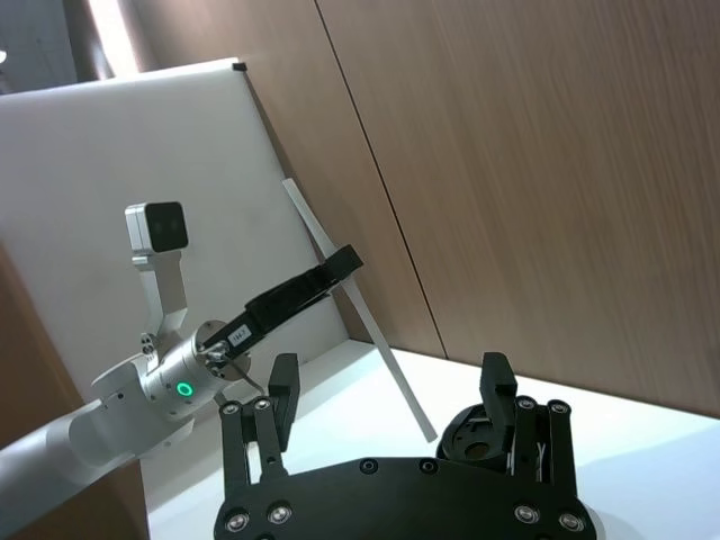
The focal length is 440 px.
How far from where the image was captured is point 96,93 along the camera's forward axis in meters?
0.799

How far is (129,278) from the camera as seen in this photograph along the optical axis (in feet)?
2.700

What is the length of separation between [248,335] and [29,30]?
2.961 m

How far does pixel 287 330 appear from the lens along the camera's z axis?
992 mm

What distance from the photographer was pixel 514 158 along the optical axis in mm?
490

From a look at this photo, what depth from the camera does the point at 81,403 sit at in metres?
0.774

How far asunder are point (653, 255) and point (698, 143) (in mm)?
109

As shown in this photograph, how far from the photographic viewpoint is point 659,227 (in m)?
0.395

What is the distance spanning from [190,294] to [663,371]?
2.577ft

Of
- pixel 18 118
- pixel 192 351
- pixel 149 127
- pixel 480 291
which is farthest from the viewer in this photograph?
pixel 149 127

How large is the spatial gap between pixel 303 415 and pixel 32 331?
1.583 ft

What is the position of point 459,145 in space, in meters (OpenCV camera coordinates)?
(0.122, -0.155, 0.551)

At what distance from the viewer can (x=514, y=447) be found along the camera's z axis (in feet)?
0.443

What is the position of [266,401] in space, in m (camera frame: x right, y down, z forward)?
(-0.032, 0.044, 0.148)

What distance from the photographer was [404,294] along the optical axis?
0.801 meters

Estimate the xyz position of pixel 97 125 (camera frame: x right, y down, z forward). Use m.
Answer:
(-0.483, -0.264, 0.799)

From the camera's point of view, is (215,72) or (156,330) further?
(215,72)

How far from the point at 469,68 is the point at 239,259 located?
62.4 centimetres

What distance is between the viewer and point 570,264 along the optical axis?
1.602ft

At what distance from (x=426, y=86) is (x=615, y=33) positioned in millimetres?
237

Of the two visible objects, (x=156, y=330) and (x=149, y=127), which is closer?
(x=156, y=330)

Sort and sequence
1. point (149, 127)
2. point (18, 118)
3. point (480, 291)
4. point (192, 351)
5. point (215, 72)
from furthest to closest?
point (215, 72) → point (149, 127) → point (18, 118) → point (480, 291) → point (192, 351)
